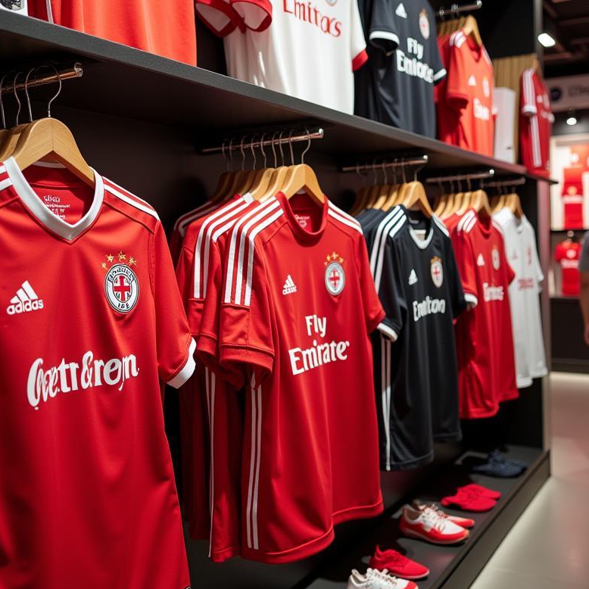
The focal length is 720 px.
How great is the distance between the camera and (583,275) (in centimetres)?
490

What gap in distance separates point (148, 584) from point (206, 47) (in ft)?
5.25

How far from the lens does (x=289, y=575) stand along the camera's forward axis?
269 centimetres

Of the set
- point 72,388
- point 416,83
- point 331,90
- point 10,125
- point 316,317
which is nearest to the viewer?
point 72,388

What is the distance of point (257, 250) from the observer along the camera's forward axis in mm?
1809

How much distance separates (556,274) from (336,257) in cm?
715

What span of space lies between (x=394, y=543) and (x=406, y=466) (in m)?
0.68

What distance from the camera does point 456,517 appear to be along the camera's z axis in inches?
130

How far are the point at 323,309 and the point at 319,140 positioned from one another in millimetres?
797

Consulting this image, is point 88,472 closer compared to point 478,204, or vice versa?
point 88,472

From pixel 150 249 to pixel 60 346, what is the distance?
0.31 metres

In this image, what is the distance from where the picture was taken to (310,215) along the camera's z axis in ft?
7.30

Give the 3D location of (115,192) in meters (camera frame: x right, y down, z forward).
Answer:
(-0.37, -0.21, 1.49)

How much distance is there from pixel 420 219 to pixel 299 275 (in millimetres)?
1106

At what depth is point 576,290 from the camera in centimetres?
836

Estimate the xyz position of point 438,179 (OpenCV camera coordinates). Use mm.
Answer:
(729, -584, 3625)

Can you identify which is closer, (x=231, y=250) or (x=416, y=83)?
(x=231, y=250)

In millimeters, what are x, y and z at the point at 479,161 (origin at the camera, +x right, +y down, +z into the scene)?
(862, -619, 3335)

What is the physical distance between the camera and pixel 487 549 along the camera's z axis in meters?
3.32

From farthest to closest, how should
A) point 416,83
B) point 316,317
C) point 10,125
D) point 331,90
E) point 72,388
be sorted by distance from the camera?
point 416,83, point 331,90, point 316,317, point 10,125, point 72,388

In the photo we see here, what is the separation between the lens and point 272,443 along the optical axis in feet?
6.02

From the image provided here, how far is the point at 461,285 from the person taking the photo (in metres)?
3.01

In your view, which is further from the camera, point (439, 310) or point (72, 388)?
point (439, 310)
